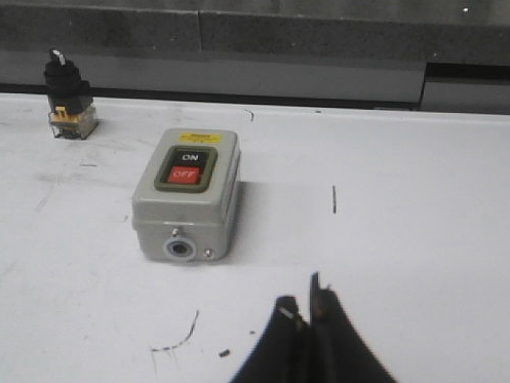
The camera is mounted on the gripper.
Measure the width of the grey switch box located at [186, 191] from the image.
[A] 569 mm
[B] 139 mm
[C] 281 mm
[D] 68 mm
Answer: D
